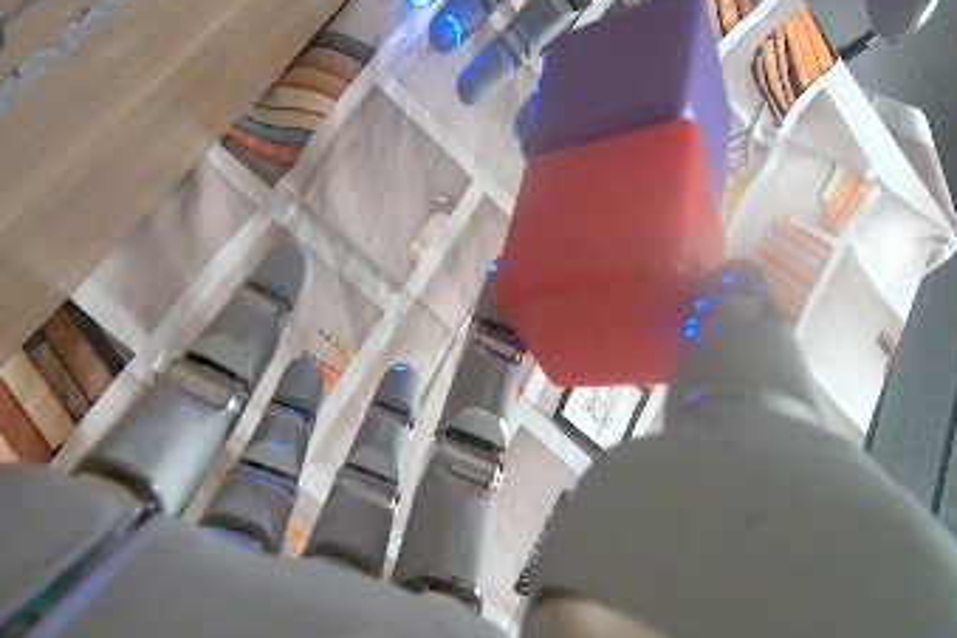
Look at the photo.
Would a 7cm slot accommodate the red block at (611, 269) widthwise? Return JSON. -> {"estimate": true}
